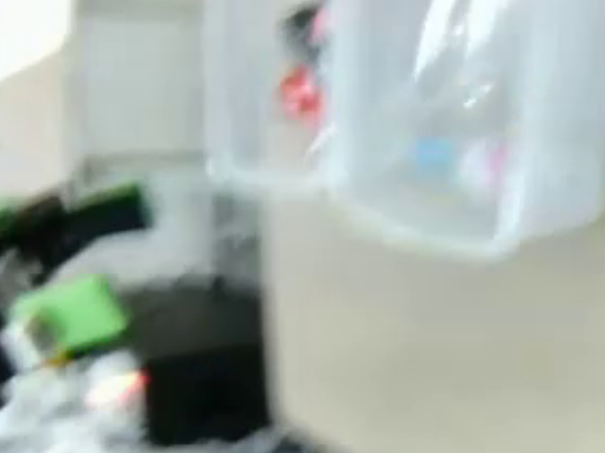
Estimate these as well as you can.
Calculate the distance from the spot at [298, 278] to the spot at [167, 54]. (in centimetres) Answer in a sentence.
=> The spot at [298, 278] and the spot at [167, 54] are 173.9 cm apart.
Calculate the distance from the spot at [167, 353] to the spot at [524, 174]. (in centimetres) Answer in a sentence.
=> The spot at [167, 353] and the spot at [524, 174] are 150.6 cm apart.
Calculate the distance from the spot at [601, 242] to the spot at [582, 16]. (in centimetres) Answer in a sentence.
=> The spot at [601, 242] and the spot at [582, 16] are 15.7 cm apart.
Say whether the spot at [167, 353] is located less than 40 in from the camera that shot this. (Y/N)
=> N
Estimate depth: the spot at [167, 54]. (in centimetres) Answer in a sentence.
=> The estimated depth of the spot at [167, 54] from the camera is 243.8 cm.
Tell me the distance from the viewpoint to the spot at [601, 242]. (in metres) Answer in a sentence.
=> Relative to the camera, the spot at [601, 242] sits at a depth of 0.505 m.
